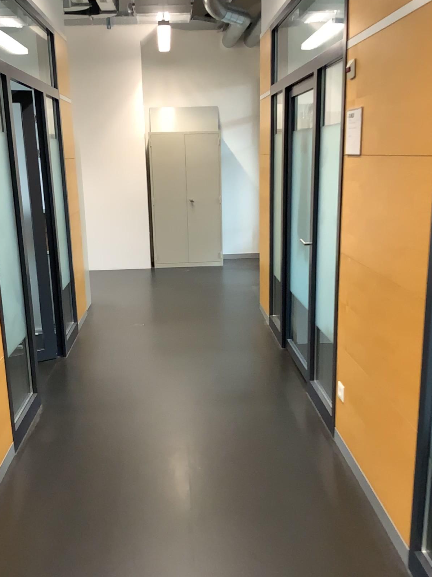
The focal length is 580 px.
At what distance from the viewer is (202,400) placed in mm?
3816

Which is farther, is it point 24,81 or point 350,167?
point 24,81

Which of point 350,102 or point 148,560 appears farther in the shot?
point 350,102

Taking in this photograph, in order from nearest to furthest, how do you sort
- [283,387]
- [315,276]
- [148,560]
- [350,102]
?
[148,560] → [350,102] → [315,276] → [283,387]

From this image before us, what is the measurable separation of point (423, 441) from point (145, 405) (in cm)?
204

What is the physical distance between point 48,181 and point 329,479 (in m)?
2.92

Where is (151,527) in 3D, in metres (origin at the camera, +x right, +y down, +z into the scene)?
(-0.28, 1.05, 2.53)

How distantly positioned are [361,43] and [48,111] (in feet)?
8.56

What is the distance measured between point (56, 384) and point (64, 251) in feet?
3.83

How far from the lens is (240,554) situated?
237 cm

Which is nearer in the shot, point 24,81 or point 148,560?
point 148,560

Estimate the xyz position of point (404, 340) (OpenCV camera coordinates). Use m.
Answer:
(0.72, 0.20, 2.23)

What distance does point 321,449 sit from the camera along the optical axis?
3.17 m

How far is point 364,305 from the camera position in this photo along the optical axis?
2.71 m

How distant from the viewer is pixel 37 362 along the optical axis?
14.6 ft

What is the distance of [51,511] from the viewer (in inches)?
105

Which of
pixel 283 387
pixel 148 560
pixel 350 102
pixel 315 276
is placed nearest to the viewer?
pixel 148 560

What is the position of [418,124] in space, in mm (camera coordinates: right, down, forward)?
(705, -570, 2020)

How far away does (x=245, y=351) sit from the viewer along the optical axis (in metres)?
4.71

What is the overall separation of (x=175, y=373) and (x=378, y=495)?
1.99m

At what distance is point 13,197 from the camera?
11.7 feet

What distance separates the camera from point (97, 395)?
391 cm

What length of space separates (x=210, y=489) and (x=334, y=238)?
146 cm
